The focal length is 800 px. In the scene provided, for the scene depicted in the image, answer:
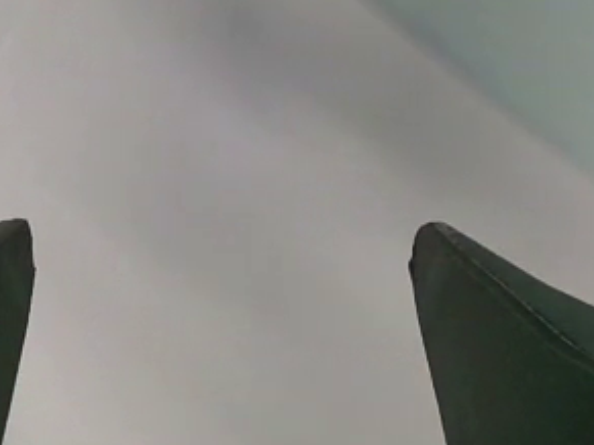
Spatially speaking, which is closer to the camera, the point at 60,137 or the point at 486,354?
the point at 486,354

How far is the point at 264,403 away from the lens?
0.274 meters

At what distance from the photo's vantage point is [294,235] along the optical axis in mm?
249

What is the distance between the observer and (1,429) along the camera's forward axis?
0.130m

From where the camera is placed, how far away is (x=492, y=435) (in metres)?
0.111

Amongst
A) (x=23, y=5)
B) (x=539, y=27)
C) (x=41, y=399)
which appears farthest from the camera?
(x=41, y=399)

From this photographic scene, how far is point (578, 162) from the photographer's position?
0.216 meters

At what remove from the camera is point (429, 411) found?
0.256 m

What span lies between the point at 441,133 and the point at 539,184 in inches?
1.15

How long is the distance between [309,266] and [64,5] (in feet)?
0.371

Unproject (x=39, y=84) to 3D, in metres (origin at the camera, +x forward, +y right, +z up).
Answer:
(0.258, -0.086, 0.046)

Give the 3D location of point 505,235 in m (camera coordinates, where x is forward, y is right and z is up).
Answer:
(0.229, 0.057, -0.003)

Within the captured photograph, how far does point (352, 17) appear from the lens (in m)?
0.219

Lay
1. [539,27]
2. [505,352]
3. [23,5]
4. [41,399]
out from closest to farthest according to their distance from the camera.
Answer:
[505,352] < [539,27] < [23,5] < [41,399]

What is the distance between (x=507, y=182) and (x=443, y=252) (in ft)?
0.323

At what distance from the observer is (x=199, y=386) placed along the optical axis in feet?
0.920

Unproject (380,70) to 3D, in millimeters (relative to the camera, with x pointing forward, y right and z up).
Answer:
(222, 23, 43)

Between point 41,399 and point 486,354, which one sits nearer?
point 486,354

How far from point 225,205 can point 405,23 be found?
0.080 metres

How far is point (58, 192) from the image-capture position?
0.271m

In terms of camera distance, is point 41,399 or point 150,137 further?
point 41,399

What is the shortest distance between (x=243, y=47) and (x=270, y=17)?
0.041 feet
